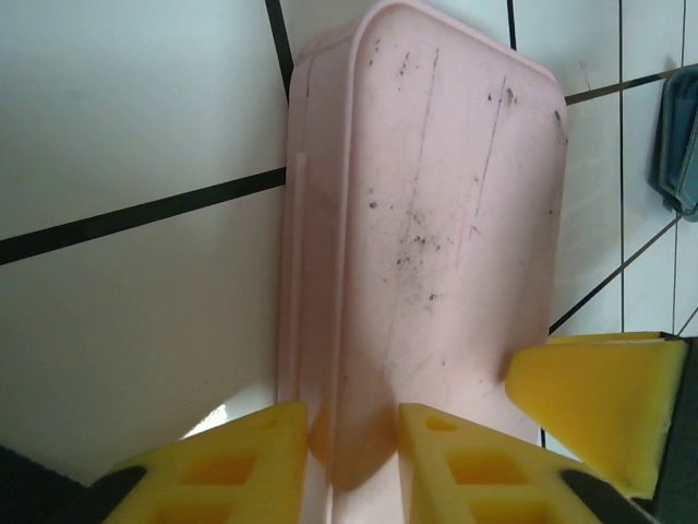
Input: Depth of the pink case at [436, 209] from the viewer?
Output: approx. 0.094 m
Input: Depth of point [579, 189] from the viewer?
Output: approx. 0.204 m
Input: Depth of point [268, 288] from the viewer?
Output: approx. 0.105 m
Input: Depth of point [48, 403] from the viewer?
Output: approx. 0.079 m
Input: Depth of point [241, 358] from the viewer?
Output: approx. 0.103 m
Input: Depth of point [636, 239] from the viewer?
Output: approx. 0.258 m
